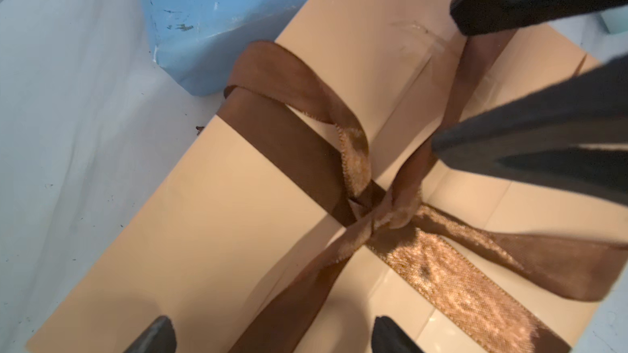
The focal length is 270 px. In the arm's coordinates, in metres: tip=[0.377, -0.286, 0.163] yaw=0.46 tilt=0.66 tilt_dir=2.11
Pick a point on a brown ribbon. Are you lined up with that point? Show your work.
Brown ribbon: pixel (386, 219)
Spot straight below the gripper: (278, 330)
Gap right in the image ≈ 0.040 m
Gap up in the image ≈ 0.037 m
Image right, in the arm's axes = (cos(yaw), sin(yaw)) = (cos(0.46), sin(0.46)) = (0.896, 0.444)
Image up, in the arm's axes = (-sin(yaw), cos(yaw)) = (-0.444, 0.896)
Move = gap right · image right + gap up · image up = 0.040 · (0.896, 0.444) + 0.037 · (-0.444, 0.896) = (0.019, 0.051) m
Goal = tip + move = (0.377, -0.286) + (0.019, 0.051) = (0.396, -0.235) m
Distance to move = √(0.019² + 0.051²) = 0.054 m
Lined up (within 0.02 m)? 0.054 ≥ 0.02, so no
